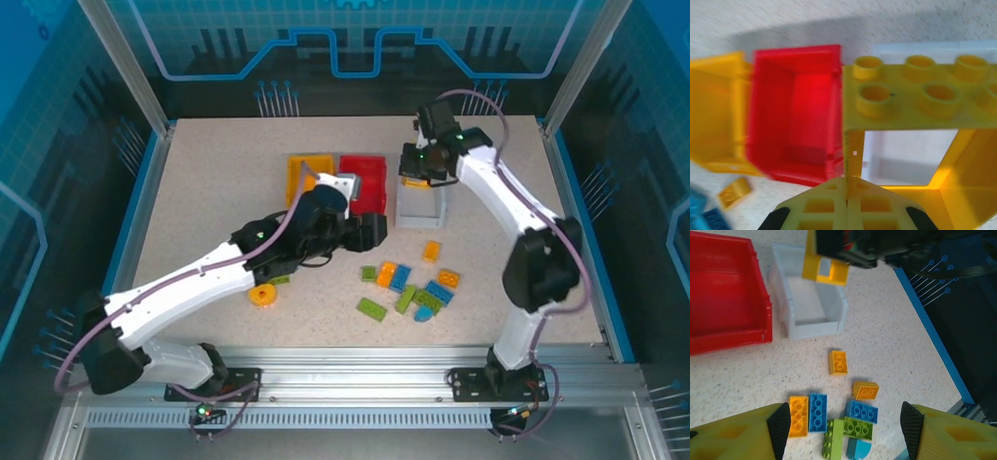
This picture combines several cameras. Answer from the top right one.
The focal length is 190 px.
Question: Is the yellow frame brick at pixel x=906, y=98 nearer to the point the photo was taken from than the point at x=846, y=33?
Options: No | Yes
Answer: Yes

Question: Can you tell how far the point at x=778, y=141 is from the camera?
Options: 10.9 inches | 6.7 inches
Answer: 10.9 inches

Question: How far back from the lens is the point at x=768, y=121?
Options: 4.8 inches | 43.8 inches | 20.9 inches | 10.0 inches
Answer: 10.0 inches

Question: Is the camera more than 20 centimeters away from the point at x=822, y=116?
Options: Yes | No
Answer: Yes

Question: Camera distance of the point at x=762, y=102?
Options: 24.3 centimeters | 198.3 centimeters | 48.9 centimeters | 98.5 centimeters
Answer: 24.3 centimeters

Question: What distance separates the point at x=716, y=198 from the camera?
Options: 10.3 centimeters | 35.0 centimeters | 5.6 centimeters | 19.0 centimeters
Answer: 35.0 centimeters

